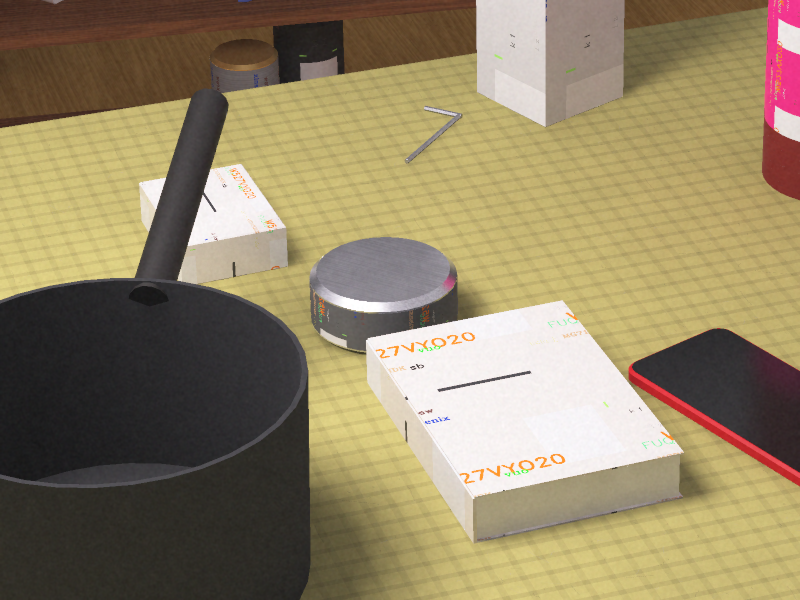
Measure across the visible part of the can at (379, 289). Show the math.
Physical span ≈ 8.7 cm
Opposite edges: (311, 315), (452, 262)
Span in the image = √((452 - 311)² + (315 - 262)²) = 151 px
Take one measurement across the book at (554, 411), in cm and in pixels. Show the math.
Physical span ≈ 12.7 cm
Opposite edges: (407, 443), (637, 394)
Span in the image = √((637 - 407)² + (443 - 394)²) = 235 px
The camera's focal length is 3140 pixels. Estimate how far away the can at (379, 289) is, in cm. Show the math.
Depth = focal length × physical span / span in the image = 3140 × 8.7 / 151 = 180.9 cm
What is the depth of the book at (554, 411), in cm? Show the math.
Depth = focal length × physical span / span in the image = 3140 × 12.7 / 235 = 169.7 cm
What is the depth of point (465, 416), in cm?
167.3
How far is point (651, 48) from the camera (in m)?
2.131
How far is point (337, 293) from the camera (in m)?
1.778
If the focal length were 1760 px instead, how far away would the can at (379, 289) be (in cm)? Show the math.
Depth = focal length × physical span / span in the image = 1760 × 8.7 / 151 = 101.4 cm
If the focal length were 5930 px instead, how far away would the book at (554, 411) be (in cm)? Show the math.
Depth = focal length × physical span / span in the image = 5930 × 12.7 / 235 = 320.5 cm
